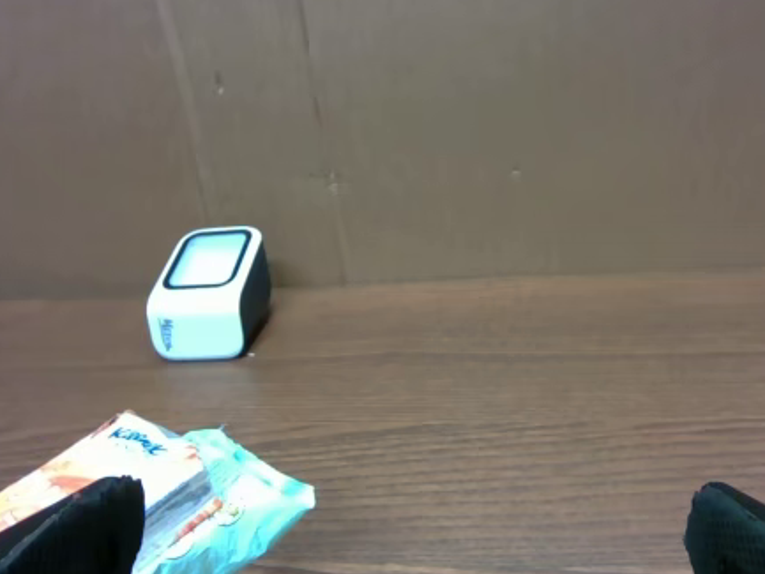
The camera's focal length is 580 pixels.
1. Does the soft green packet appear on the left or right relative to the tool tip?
left
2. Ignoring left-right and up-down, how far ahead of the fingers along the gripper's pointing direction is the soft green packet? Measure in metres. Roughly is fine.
0.07
